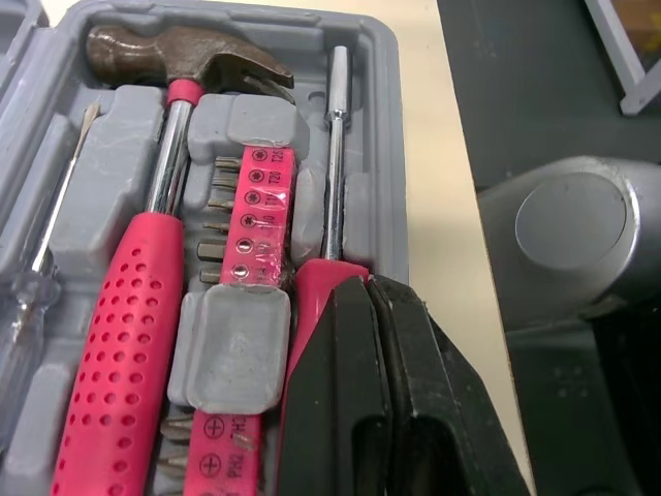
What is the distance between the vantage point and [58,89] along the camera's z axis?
0.131 meters

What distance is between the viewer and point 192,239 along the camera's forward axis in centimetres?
12.1

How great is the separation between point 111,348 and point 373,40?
0.428 ft

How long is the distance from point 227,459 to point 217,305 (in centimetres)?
3.6

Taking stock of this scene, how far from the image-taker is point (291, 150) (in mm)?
127

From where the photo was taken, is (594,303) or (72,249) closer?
(72,249)

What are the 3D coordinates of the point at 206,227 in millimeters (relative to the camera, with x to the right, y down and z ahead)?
(-37, -6, 118)

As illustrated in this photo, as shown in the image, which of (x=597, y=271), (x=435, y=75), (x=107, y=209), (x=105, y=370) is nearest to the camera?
(x=105, y=370)

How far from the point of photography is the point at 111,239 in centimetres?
11.2

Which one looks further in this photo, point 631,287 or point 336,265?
point 631,287

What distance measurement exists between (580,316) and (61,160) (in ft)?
0.840

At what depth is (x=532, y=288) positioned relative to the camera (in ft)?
0.760

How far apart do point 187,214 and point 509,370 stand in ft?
0.358

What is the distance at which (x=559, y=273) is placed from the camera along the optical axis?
0.218 m

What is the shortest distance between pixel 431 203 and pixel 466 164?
0.023 m

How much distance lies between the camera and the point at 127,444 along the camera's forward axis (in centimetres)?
9.0

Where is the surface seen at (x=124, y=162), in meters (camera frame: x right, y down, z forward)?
(-0.062, -0.026, 0.121)

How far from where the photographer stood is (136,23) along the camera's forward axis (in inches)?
5.67

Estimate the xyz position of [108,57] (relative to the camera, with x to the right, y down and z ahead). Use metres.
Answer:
(-0.078, -0.067, 0.140)

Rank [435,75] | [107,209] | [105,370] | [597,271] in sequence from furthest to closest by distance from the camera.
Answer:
[597,271], [435,75], [107,209], [105,370]

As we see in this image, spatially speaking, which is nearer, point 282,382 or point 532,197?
point 282,382

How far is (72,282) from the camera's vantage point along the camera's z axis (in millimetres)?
112
